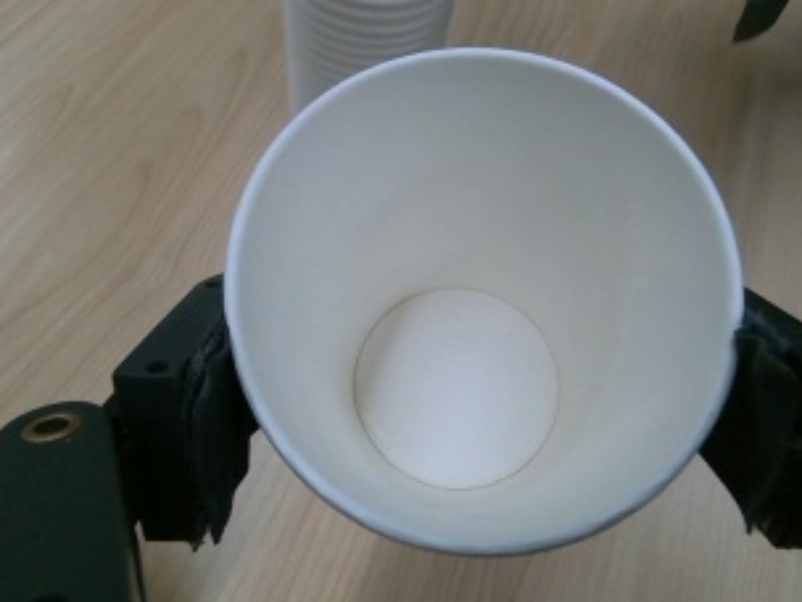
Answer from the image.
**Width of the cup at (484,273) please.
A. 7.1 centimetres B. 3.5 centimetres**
A

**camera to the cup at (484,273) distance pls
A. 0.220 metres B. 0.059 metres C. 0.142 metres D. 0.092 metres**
C

